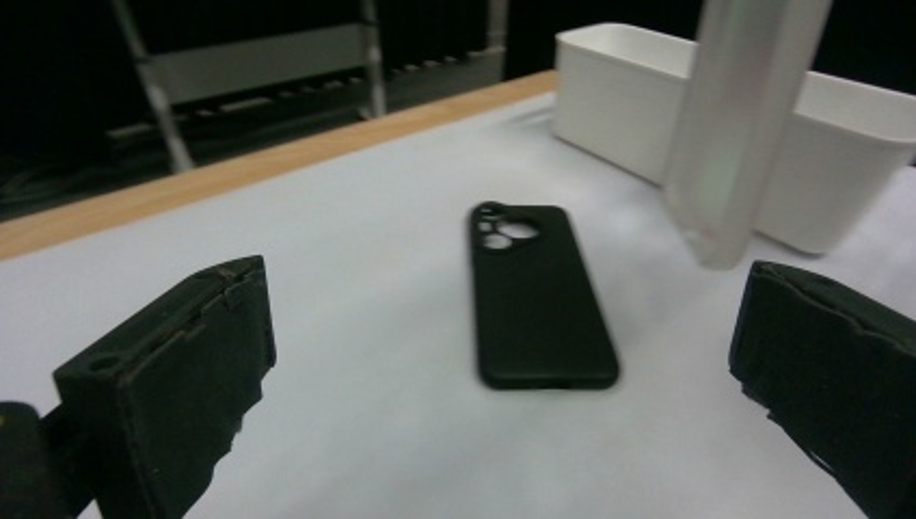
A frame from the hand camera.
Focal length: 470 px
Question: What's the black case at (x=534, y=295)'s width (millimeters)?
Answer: 75 millimeters

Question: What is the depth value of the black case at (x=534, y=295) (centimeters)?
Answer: 28.7 centimeters

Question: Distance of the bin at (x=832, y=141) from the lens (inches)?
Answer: 11.5 inches

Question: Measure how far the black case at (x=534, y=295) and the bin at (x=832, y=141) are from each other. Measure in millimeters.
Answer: 211 millimeters

